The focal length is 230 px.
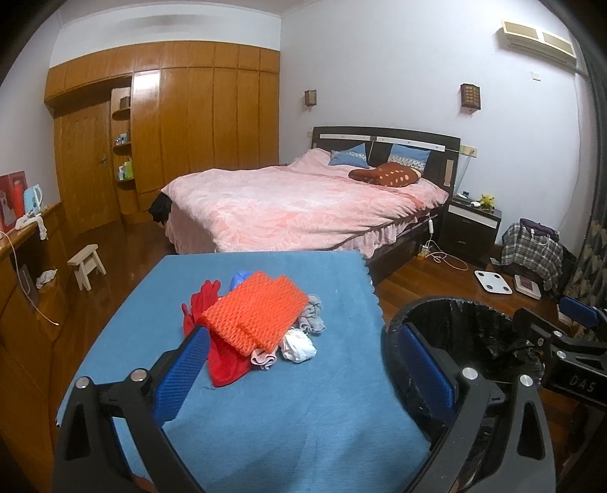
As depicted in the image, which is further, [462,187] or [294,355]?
[462,187]

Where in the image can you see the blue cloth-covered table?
(266, 410)

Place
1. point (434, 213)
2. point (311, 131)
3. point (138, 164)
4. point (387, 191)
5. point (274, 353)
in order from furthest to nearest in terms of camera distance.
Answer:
point (311, 131), point (138, 164), point (434, 213), point (387, 191), point (274, 353)

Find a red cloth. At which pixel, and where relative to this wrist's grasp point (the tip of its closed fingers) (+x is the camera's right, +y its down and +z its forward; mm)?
(224, 362), offset (-114, 116, 169)

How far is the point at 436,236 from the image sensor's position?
5.753 feet

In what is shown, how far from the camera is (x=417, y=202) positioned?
138.1cm

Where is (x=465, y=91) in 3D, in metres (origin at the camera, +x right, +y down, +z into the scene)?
(1.450, -1.498, 1.275)

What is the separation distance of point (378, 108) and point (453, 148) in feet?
3.127

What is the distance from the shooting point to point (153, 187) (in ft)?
8.077

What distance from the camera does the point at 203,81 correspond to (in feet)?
7.356

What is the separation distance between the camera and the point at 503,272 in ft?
4.668

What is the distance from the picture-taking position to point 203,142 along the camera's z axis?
8.802 ft

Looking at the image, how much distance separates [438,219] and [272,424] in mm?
1961

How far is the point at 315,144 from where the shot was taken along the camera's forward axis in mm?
2843

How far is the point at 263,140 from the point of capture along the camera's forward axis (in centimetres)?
328.3

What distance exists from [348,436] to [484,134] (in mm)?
2343

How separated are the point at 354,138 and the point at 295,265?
7.775 feet

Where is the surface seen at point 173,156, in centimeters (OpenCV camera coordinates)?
(-169.8, -133.3, 247.6)

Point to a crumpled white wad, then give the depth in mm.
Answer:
(300, 347), 320 mm

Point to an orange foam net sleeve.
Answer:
[256, 313]

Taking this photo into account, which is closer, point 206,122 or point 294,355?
point 294,355
